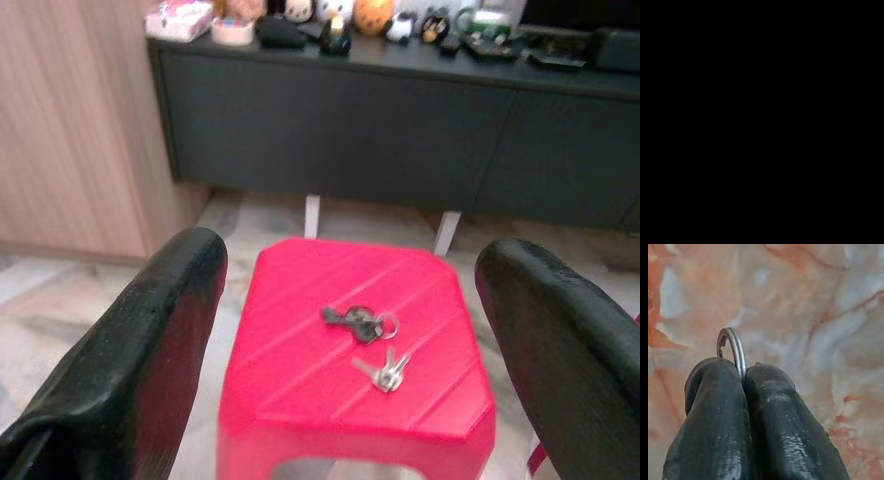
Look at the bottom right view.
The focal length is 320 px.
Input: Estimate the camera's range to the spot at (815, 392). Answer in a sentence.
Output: The distance from the camera to the spot at (815, 392) is 31.2 cm.
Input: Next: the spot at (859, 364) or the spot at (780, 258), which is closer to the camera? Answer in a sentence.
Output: Out of the spot at (859, 364) and the spot at (780, 258), closest to the camera is the spot at (780, 258).
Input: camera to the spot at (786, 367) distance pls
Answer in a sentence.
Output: From the viewpoint of this photo, the spot at (786, 367) is 28.5 cm away.
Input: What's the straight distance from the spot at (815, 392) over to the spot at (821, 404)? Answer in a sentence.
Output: In the real scene, the spot at (815, 392) and the spot at (821, 404) are separated by 1.8 cm, point to point.
